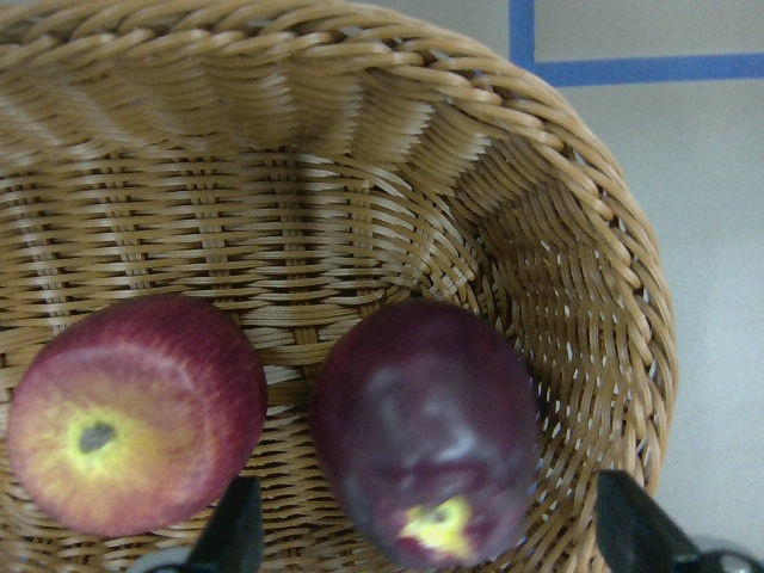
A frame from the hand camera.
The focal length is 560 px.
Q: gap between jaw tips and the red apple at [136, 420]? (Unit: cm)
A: I'd put it at 8.7 cm.
